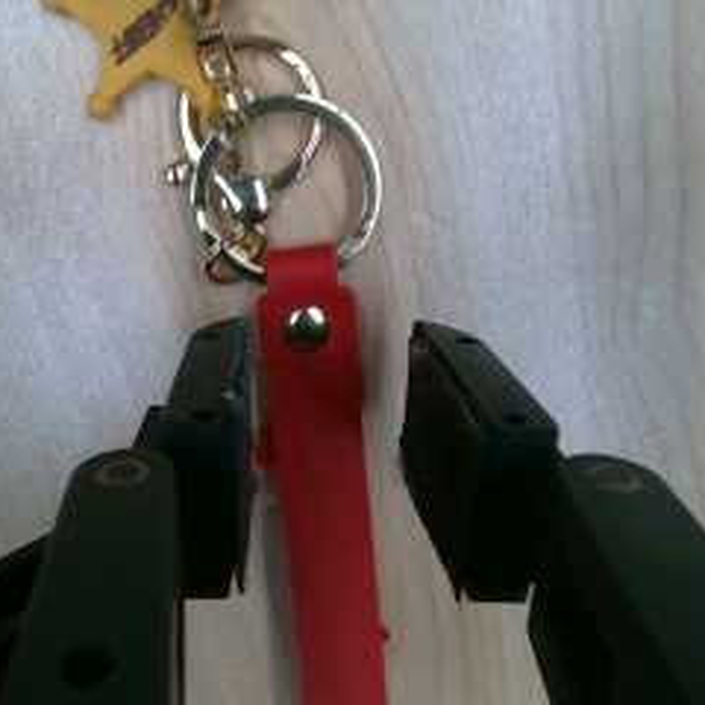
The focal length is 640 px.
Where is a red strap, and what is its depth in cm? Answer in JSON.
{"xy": [315, 374], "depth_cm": 9.2}
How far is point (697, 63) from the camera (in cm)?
10.2
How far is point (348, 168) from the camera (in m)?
0.105
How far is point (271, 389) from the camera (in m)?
0.093
